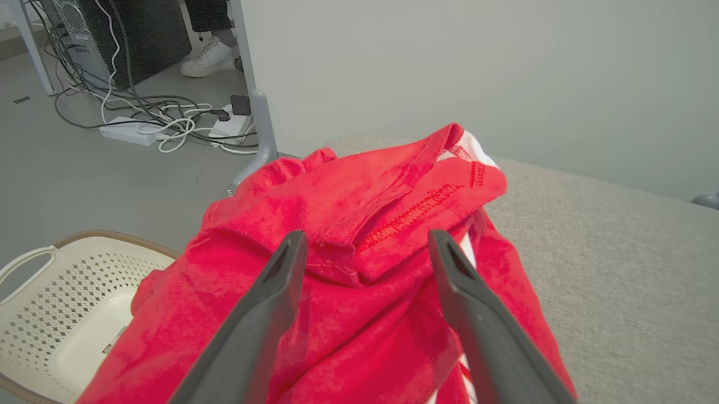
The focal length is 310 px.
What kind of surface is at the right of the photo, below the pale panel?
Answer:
A speckled grey, fabric-like surface
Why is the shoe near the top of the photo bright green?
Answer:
The shoe isn't green; it is white.
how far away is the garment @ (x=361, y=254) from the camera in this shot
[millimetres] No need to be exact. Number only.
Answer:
118
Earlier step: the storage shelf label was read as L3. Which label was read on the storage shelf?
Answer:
L3
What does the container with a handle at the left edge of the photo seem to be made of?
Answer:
It seems to be made of plastic.
